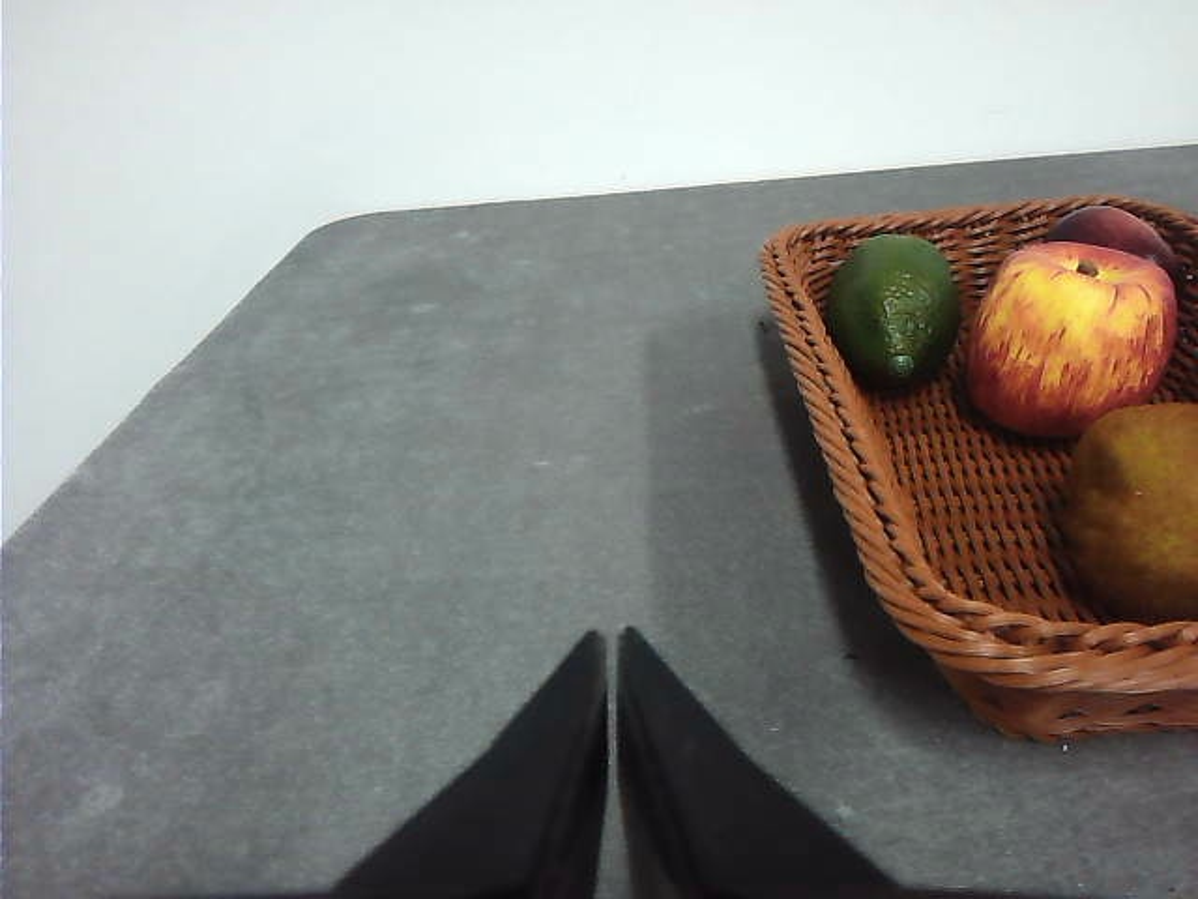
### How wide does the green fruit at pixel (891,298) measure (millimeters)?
About 53 mm

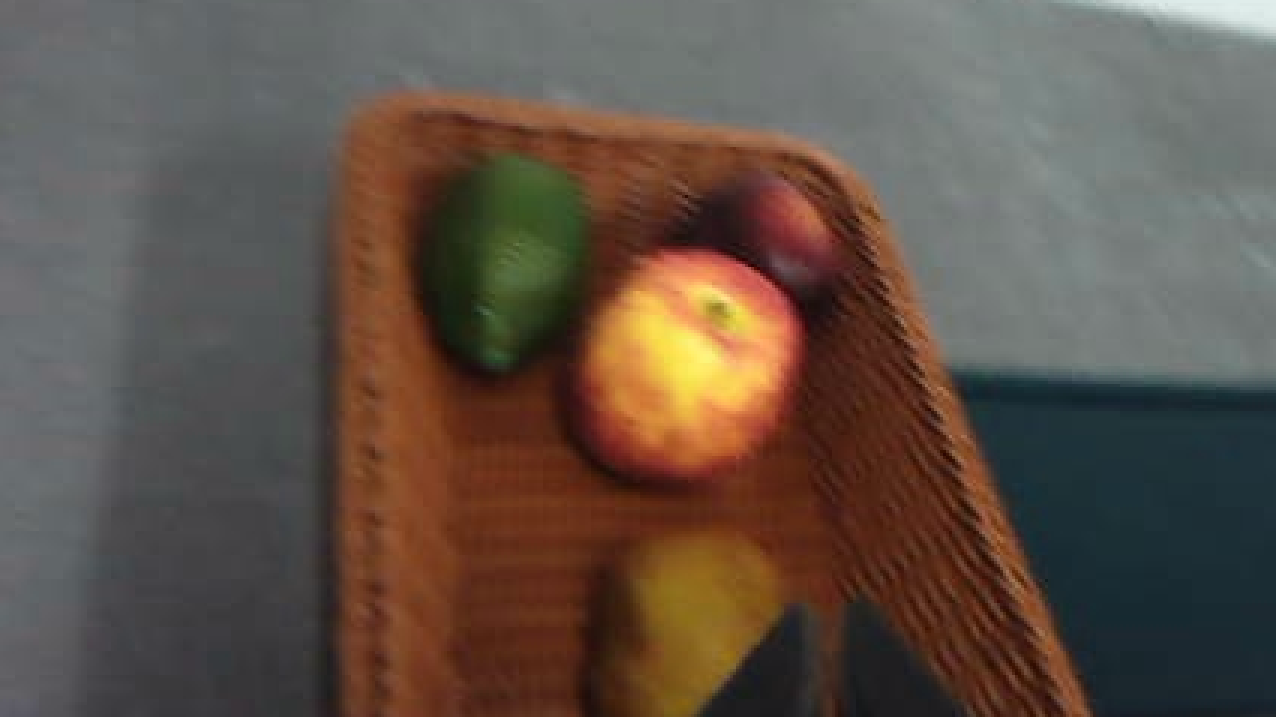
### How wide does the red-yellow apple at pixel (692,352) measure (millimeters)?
About 65 mm

